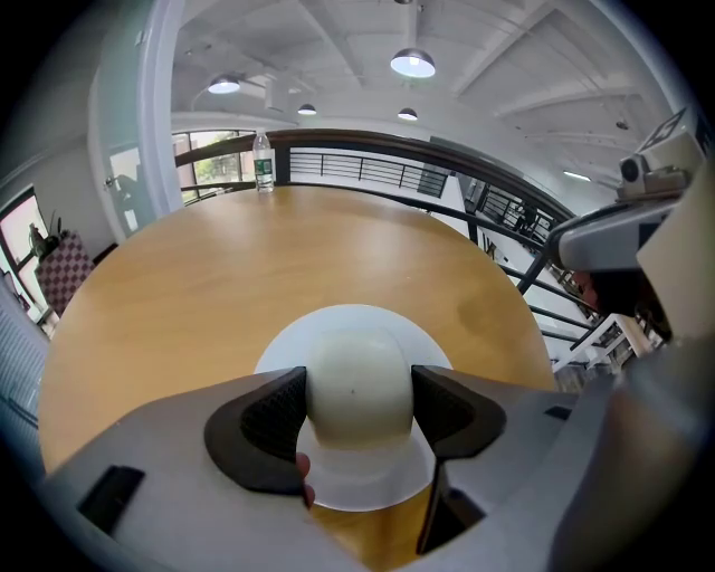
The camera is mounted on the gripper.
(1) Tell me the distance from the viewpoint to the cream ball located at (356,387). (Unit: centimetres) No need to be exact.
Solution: About 7 centimetres.
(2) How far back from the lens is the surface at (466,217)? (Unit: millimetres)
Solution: Close to 604 millimetres.
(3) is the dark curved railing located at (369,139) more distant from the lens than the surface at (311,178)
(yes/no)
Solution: no
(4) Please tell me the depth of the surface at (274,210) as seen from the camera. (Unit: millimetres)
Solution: About 373 millimetres.
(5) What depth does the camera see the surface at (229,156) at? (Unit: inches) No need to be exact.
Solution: I'd estimate 137 inches.
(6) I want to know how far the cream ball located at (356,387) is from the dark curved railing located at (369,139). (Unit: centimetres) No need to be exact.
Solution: Close to 72 centimetres.
